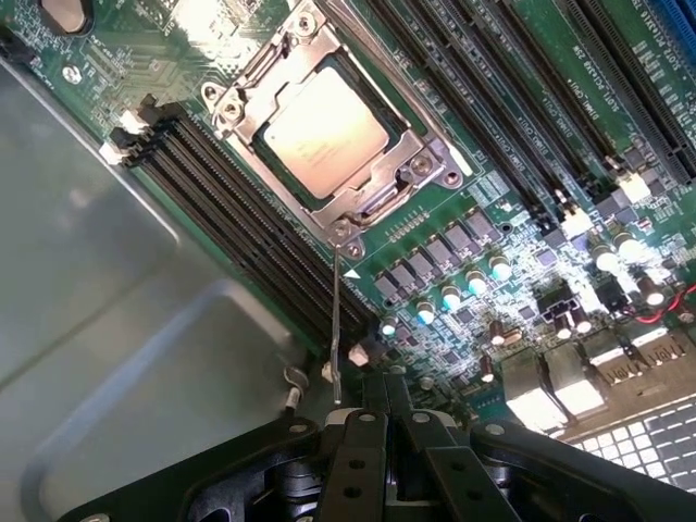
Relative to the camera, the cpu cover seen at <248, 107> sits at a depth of 0.176 meters.
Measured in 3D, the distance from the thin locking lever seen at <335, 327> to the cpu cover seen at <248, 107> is 0.110 meters.
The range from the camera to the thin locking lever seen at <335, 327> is 0.215 meters.
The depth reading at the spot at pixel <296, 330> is 0.235 meters.
